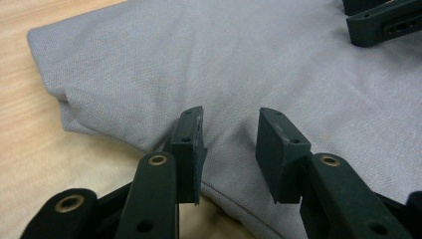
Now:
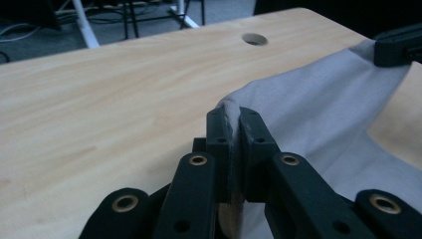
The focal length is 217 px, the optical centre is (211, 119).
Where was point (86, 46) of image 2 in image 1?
out of view
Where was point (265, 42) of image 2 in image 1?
out of view
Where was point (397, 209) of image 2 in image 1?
on the gripper
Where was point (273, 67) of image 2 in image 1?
out of view
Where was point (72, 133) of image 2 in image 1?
out of view
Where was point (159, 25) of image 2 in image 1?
out of view
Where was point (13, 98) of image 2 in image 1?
out of view
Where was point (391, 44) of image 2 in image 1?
moved
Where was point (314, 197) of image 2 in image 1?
on the gripper
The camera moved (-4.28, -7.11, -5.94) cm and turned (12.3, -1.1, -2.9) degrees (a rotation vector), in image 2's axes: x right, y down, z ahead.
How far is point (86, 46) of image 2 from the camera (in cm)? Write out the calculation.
In image 1: out of view, so can't triangulate
Depth ≈ 145.5 cm
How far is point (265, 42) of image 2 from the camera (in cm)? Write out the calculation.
In image 1: out of view, so can't triangulate
Depth ≈ 42.4 cm
